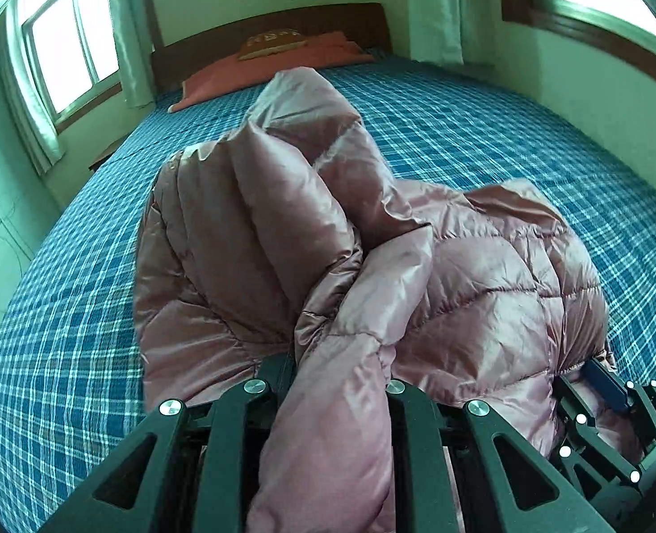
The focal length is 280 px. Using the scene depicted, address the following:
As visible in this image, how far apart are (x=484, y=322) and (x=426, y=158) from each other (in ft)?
0.913

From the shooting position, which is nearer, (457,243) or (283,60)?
(457,243)

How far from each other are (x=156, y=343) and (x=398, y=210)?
0.150m

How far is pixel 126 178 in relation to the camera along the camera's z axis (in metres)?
0.480

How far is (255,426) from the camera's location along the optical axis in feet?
0.207

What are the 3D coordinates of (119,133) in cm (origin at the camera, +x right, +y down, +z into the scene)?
(-139.9, -89.8, 128.8)

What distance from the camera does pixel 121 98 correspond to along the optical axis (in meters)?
1.146

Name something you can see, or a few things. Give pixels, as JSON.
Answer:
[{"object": "dark wooden headboard", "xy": [282, 23]}]

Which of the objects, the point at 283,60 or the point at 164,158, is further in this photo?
the point at 283,60

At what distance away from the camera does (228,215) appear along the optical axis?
0.127m

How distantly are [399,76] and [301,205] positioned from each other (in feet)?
3.061

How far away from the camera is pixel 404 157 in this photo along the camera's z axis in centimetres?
34.7

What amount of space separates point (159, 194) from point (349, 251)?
0.116m

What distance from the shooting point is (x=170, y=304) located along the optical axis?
14.1 centimetres

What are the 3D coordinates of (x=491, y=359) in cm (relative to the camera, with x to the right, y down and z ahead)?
(8.8, 5.0, 12.4)

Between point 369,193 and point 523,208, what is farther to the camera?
point 523,208

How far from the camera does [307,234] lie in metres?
0.113

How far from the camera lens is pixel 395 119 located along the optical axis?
17.71 inches
